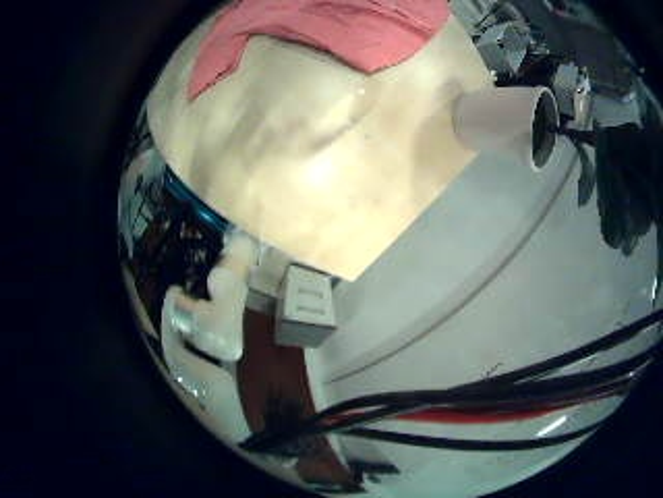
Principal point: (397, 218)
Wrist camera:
Nearer to camera: the spot at (427, 306), or the spot at (539, 223)?

The spot at (539, 223)

Nearer to camera: the spot at (519, 135), or the spot at (373, 281)?

The spot at (519, 135)

Nearer to camera: the spot at (357, 320), or the spot at (527, 293)?

The spot at (527, 293)

Depth reading at the spot at (320, 345)? No need to be exact. Don't use digits.

Forty inches

Can you measure the spot at (427, 306) to the spot at (519, 135)? No need to be exact. Don't use digits.

Thirty-two inches

